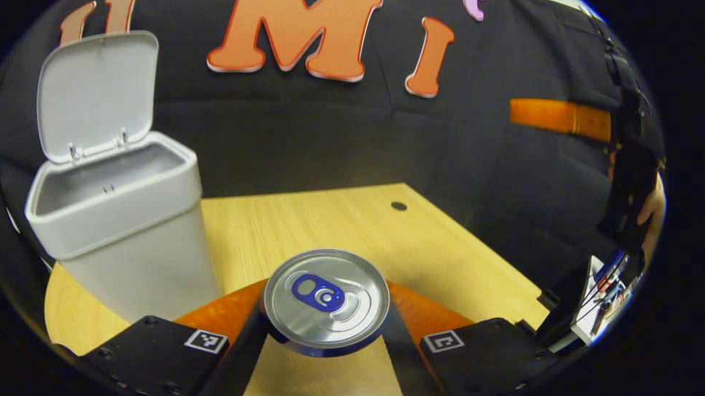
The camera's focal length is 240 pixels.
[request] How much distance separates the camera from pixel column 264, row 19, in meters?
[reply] The camera is separated from pixel column 264, row 19 by 0.293 meters.
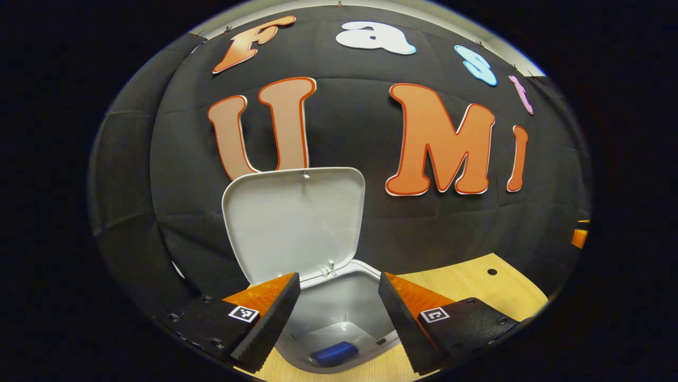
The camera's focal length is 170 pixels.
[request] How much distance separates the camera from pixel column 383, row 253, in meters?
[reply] The camera is separated from pixel column 383, row 253 by 0.483 meters.
